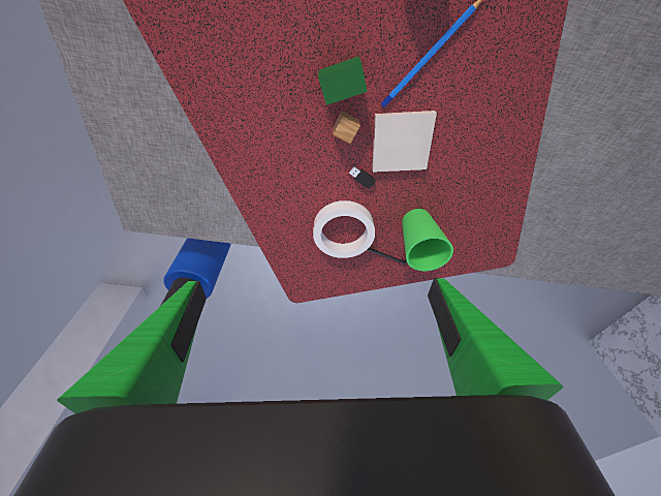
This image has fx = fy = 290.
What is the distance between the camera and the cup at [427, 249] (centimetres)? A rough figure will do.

Measured from the camera, the cup at [427, 249] is 46 cm away.

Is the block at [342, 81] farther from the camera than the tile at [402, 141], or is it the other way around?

In this photo, of the block at [342, 81] and the tile at [402, 141], the more distant one is the tile.

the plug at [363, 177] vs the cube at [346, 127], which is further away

Checking the plug at [363, 177] against the cube at [346, 127], the farther from the camera turns out to be the plug.

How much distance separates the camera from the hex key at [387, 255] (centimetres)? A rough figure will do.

The hex key at [387, 255] is at a depth of 53 cm.

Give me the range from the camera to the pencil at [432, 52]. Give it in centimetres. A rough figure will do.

The camera sees the pencil at [432, 52] at a depth of 33 cm.

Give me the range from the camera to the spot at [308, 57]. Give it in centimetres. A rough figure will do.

Looking through the camera, the spot at [308, 57] is about 33 cm away.

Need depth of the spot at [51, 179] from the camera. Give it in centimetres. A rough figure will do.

From where the picture was taken, the spot at [51, 179] is about 126 cm away.

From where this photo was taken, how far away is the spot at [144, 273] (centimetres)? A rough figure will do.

Looking through the camera, the spot at [144, 273] is about 164 cm away.

